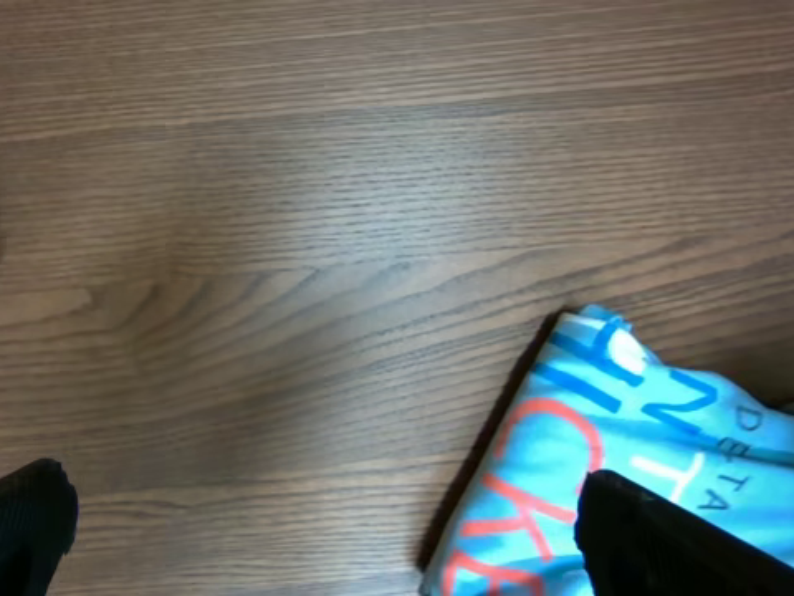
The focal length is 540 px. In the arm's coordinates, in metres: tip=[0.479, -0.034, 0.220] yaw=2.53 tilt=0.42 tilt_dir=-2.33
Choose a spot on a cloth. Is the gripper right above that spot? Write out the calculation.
Cloth: pixel (634, 416)
Where the gripper would land: (297, 340)
Gap right in the picture: about 0.184 m
Gap up in the picture: about -0.036 m
Picture right, in the arm's axes = (cos(yaw), sin(yaw)) = (cos(2.53), sin(2.53)) = (-0.819, 0.574)
Picture up, in the arm's axes = (-sin(yaw), cos(yaw)) = (-0.574, -0.819)
Move = gap right * picture right + gap up * picture up = 0.184 * (-0.819, 0.574) + (-0.036) * (-0.574, -0.819) = (-0.130, 0.135) m
New position = tip + move = (0.479, -0.034) + (-0.130, 0.135) = (0.349, 0.101) m
Length of the move = sqrt((-0.130)^2 + 0.135^2) = 0.187 m
Lined up (within 0.02 m)? 0.187 >= 0.02, so no
